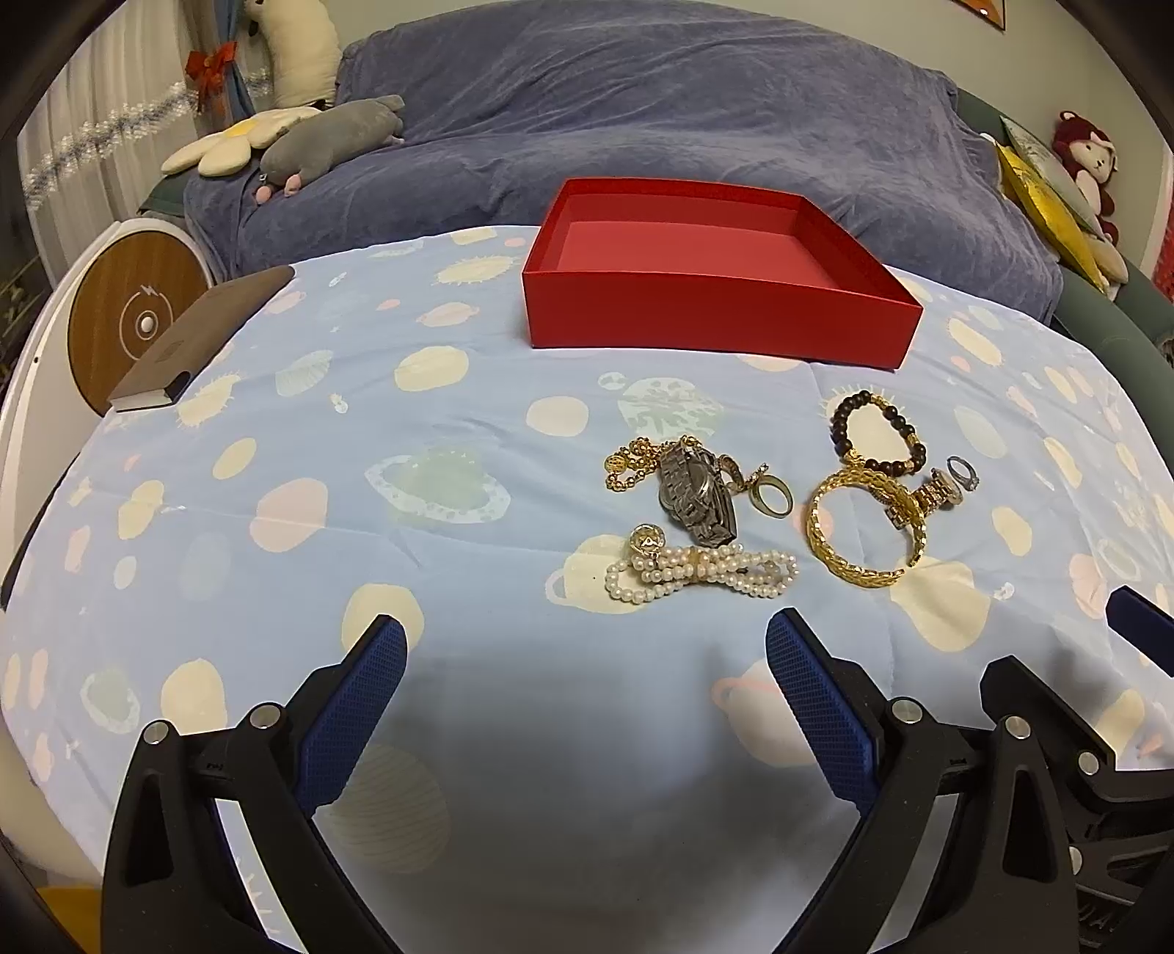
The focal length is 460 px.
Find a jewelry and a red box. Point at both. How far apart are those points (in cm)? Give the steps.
Jewelry: pixel (701, 507), depth ≈ 17.0 cm
Red box: pixel (716, 279), depth ≈ 21.4 cm
Difference across the image ≈ 12.0 cm
Depth difference = 21.4 - 17.0 = 4.4 cm
Straight-line distance = √(difference across the image² + depth difference²) = √(12.0² + 4.4²) = 12.8 cm
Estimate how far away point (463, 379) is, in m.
0.24
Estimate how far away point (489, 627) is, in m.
0.15
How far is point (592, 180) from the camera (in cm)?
36.5
